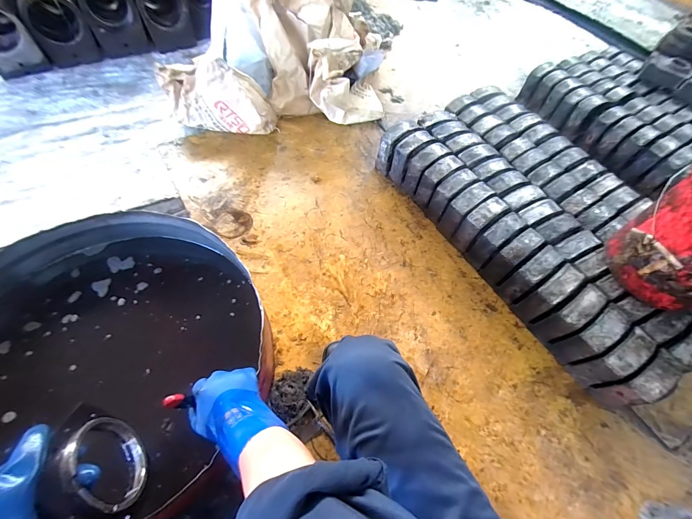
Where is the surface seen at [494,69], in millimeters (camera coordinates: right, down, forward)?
(825, -1060, 1742)

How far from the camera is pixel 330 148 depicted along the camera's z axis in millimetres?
1319

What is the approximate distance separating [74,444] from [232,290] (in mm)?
346

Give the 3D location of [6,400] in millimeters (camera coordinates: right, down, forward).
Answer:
(-611, 254, 563)

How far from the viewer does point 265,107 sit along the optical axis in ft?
4.13

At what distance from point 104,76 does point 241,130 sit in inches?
28.77

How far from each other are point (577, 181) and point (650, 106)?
2.300ft

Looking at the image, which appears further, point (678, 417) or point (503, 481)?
point (678, 417)

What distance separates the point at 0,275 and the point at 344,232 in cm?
86.8

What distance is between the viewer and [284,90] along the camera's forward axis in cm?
133.1

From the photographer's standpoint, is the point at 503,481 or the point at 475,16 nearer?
the point at 503,481

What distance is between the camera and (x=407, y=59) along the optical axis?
5.635ft

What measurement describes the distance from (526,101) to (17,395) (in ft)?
6.63

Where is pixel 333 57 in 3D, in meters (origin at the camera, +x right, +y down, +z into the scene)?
(-0.049, -0.782, 1.211)

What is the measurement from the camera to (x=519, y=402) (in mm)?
872

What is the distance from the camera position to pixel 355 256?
42.33 inches

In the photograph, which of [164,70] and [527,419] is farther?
[164,70]

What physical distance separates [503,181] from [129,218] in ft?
3.56

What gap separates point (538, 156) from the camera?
115.4 cm

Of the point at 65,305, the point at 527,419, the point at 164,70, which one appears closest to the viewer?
the point at 65,305

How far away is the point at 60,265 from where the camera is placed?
0.71 meters

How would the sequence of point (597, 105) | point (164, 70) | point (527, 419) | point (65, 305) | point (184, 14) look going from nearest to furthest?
1. point (65, 305)
2. point (527, 419)
3. point (164, 70)
4. point (597, 105)
5. point (184, 14)

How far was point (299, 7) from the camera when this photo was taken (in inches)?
48.15
